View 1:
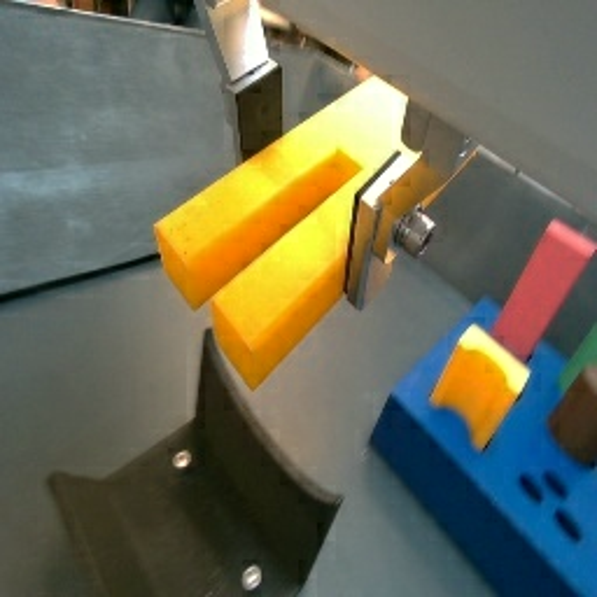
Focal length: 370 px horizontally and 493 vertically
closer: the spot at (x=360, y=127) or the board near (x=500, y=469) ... The spot at (x=360, y=127)
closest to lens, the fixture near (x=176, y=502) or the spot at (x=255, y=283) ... The spot at (x=255, y=283)
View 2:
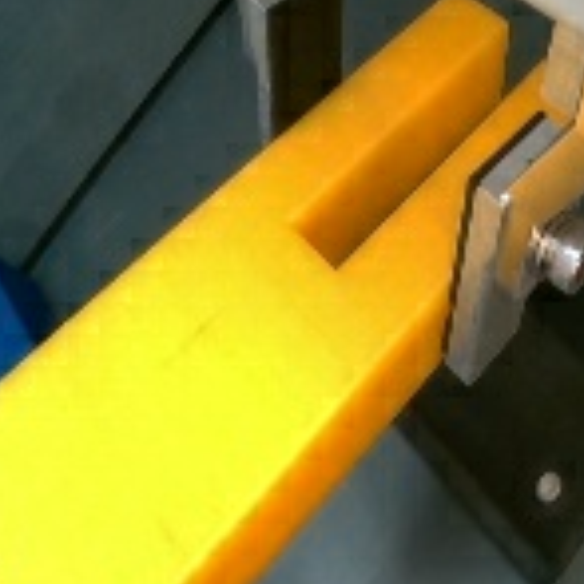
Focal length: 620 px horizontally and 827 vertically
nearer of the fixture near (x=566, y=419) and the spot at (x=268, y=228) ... The spot at (x=268, y=228)
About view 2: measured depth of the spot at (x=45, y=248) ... 17 in
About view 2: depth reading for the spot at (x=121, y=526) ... 4 in
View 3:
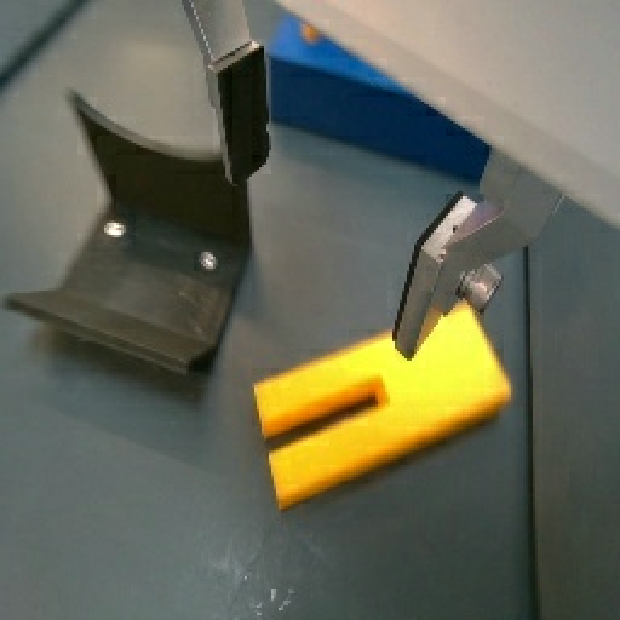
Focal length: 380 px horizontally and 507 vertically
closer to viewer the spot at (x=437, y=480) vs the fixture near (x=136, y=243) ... The spot at (x=437, y=480)
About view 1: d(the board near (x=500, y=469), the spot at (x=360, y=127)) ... 9 in
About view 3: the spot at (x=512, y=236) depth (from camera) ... 4 in
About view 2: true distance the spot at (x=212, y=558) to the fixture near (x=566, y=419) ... 9 in
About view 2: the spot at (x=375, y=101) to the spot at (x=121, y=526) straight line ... 4 in
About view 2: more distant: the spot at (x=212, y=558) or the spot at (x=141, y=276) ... The spot at (x=141, y=276)
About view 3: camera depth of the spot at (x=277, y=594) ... 8 in
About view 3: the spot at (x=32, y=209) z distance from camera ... 12 in
